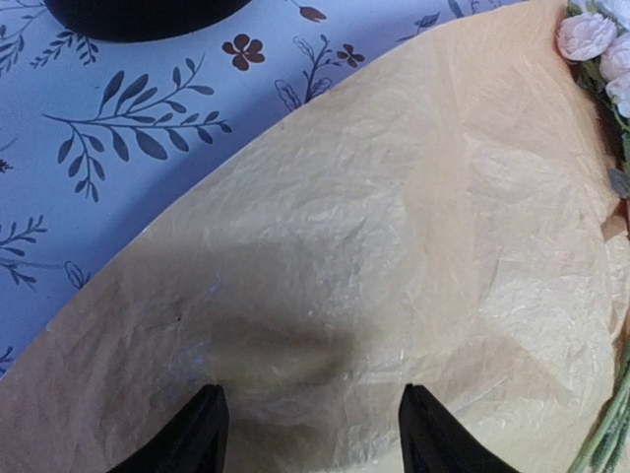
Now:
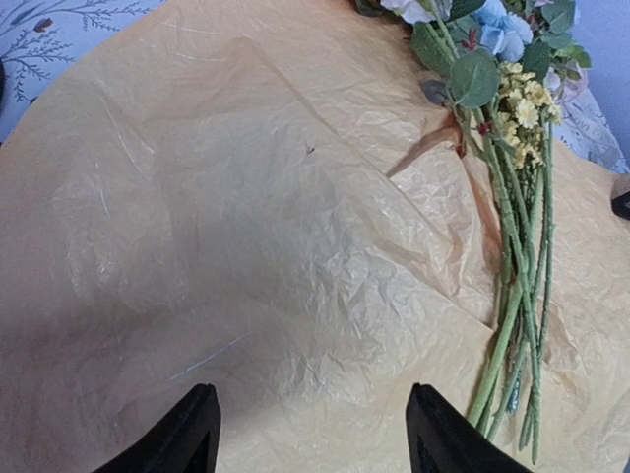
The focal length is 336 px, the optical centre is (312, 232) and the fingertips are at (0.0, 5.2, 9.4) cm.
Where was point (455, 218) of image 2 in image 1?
[617, 298]
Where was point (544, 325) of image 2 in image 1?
out of view
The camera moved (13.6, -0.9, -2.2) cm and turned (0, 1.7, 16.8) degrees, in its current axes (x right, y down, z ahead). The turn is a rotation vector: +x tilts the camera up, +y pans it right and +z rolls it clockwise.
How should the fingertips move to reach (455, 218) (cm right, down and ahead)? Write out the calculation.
Match in image 1: (617, 298)
Lens distortion: too large to triangulate
Depth ≈ 20.4 cm
Right of the camera ≈ 9.3 cm
Down from the camera ≈ -0.9 cm
Offset = (right, down, depth) − fingertips = (9.3, -0.9, 20.4) − (0.0, 5.2, 9.4) = (9.3, -6.1, 11.0) cm
Would the fingertips close on that exact spot? no
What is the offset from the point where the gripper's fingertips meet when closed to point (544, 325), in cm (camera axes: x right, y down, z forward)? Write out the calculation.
Match in image 1: out of view, so can't triangulate
Depth ≈ 19.3 cm
Right of the camera ≈ 16.5 cm
Down from the camera ≈ 6.6 cm
Offset = (right, down, depth) − fingertips = (16.5, 6.6, 19.3) − (0.0, 5.2, 9.4) = (16.5, 1.4, 9.9) cm
Would the fingertips close on that exact spot? no
